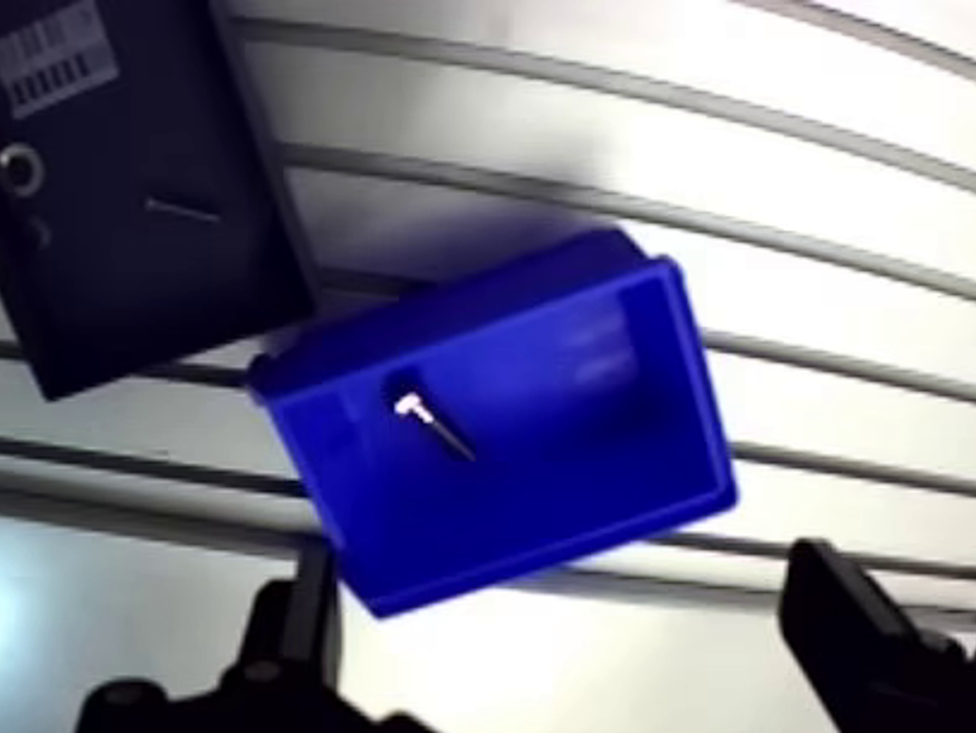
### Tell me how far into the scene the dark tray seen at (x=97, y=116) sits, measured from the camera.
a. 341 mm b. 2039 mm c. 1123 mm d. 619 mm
a

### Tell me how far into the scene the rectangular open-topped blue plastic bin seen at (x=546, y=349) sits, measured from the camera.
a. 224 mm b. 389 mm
b

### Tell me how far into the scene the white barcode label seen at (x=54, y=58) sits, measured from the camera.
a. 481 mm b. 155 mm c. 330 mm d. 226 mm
c

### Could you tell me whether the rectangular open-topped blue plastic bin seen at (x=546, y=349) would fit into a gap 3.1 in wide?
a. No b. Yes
a

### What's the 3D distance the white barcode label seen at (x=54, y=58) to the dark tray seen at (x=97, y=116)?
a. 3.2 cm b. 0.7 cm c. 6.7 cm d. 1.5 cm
a

